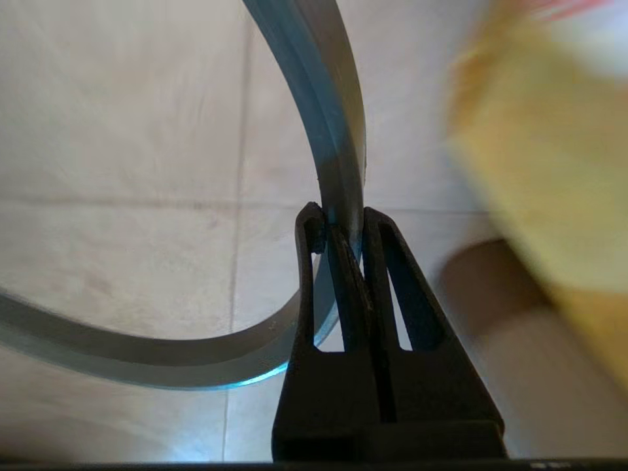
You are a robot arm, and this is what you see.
<question>Point 29,402 and point 249,171: distance?
[a] 20.2 cm
[b] 34.0 cm</question>
<answer>b</answer>
<question>Determine the distance from point 269,191 to point 18,400.
[a] 16.3 cm
[b] 33.7 cm</question>
<answer>b</answer>
<question>Check: point 58,182 nearer than 10 cm to camera?
[a] No
[b] Yes</question>
<answer>a</answer>
<question>Please give distance of point 112,57 from point 58,182.
[a] 9.9 cm
[b] 32.7 cm
[c] 18.0 cm
[d] 59.4 cm</question>
<answer>a</answer>
<question>More than 20 cm between the camera and point 269,191?
[a] No
[b] Yes</question>
<answer>b</answer>
